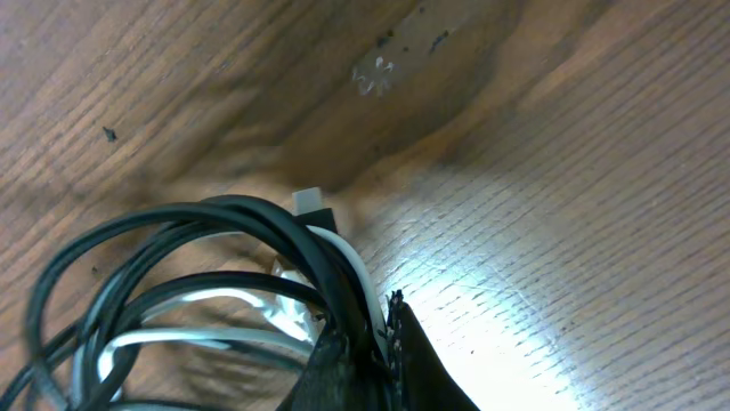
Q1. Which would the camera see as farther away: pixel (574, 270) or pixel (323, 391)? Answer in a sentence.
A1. I'd go with pixel (574, 270).

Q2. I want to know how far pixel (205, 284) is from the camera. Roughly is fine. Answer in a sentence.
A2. I'd say 15 cm.

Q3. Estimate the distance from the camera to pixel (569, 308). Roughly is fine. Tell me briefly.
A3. Roughly 14 cm.

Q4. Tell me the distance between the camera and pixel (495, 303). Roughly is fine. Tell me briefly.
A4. 15 cm.

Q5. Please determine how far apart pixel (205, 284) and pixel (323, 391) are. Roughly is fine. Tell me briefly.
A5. Around 10 cm.

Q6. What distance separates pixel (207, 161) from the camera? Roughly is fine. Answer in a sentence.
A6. Pixel (207, 161) sits about 15 cm away.

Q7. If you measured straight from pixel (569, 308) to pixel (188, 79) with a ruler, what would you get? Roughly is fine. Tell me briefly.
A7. Just about 18 cm.

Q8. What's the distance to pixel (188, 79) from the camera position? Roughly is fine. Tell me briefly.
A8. 15 cm or so.

